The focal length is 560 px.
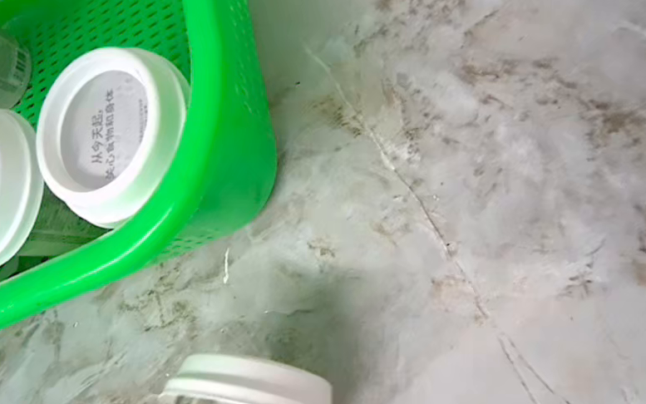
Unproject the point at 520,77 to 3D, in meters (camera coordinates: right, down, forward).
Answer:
(0.091, -0.052, 0.250)

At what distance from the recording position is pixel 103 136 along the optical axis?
0.851ft

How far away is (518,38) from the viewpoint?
254 mm

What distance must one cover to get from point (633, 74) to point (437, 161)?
91 mm

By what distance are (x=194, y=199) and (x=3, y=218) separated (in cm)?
11.7

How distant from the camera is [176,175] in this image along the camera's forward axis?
0.673ft

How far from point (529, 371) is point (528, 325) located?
0.02m

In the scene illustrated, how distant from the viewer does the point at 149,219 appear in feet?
0.68

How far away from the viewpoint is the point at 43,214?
282 millimetres

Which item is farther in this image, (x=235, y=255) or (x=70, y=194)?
(x=235, y=255)

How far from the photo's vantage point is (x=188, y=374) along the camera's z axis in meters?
0.21

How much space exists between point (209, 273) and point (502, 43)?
7.32 inches

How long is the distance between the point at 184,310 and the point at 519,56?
212mm

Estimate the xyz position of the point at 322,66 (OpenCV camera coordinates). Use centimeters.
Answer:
(0.2, -6.5, 30.4)

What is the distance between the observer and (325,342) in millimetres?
269

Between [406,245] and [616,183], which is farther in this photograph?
[406,245]

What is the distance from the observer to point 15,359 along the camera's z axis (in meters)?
0.37

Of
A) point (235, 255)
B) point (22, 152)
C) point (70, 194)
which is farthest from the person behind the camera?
point (235, 255)

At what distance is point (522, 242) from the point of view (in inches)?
9.21

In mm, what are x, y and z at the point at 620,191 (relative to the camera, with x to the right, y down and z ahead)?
(124, -4, 219)

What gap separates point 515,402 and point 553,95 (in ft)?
0.41

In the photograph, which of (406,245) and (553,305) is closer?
(553,305)

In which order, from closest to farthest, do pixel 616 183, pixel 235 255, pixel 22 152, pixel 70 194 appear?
pixel 616 183 < pixel 70 194 < pixel 22 152 < pixel 235 255
